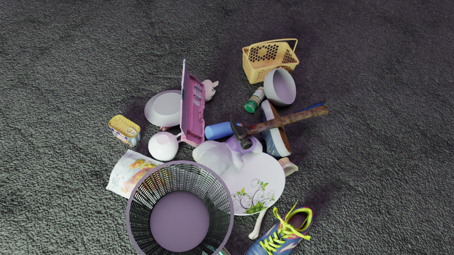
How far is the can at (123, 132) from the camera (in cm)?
101.6
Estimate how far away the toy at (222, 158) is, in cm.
98.3
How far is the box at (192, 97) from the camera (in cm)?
101.1
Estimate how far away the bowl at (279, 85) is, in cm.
115.2
